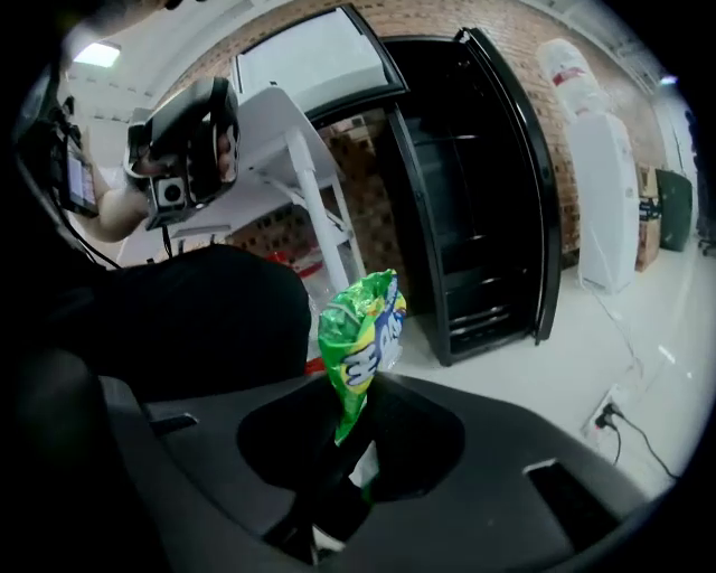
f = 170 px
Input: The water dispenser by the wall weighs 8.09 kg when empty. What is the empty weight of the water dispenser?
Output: The water dispenser weighs 8.09 kg when empty.
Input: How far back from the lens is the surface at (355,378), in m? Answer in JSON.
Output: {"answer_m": 0.086}
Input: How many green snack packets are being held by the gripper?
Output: One
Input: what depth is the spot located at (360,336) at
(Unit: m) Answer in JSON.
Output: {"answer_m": 0.081}
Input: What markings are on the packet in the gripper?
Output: It has large white lettering on a blue background, with yellow areas around it.
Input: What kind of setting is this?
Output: It is an indoor room with brick-patterned walls and a pale, shiny floor.
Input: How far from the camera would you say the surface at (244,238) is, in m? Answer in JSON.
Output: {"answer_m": 0.778}
